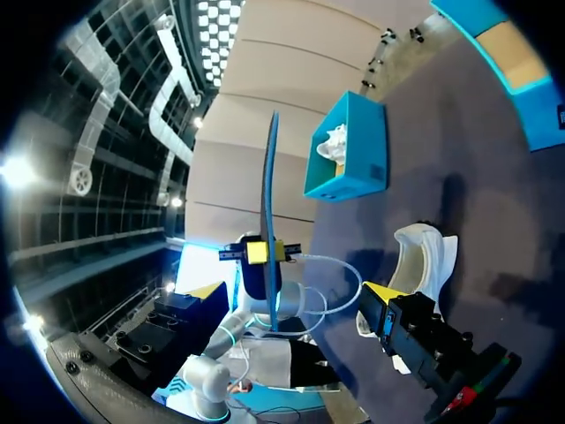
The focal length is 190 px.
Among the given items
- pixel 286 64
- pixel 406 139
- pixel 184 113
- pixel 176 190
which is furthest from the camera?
pixel 176 190

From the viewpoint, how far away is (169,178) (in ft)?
16.001

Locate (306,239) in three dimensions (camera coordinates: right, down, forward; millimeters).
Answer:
(138, 260, 2153)

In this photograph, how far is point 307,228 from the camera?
211.7 cm

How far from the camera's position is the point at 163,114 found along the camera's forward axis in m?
3.576

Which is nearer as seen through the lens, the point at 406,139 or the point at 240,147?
the point at 406,139

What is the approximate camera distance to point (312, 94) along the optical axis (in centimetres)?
197.0

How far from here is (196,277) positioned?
167.0 cm

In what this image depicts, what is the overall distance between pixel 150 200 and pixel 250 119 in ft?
15.377

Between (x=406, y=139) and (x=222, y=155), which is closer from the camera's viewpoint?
(x=406, y=139)

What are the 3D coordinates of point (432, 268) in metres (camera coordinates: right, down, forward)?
(0.210, 0.078, 0.221)

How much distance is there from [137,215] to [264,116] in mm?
4729

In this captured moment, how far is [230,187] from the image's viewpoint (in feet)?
6.098

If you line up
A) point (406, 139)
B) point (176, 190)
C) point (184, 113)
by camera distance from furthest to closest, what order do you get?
point (176, 190) > point (184, 113) > point (406, 139)

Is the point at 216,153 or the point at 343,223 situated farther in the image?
the point at 216,153

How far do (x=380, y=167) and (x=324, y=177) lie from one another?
1.208 ft

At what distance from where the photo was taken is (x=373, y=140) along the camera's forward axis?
0.469 m

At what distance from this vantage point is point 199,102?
4742mm

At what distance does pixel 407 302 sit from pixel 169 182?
6634 millimetres

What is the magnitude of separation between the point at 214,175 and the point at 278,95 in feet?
4.104

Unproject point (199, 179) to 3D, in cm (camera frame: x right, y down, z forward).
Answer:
(-101.5, -40.3, 178.1)

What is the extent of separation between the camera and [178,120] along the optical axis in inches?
172.25

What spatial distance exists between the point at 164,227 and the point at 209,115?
5274mm
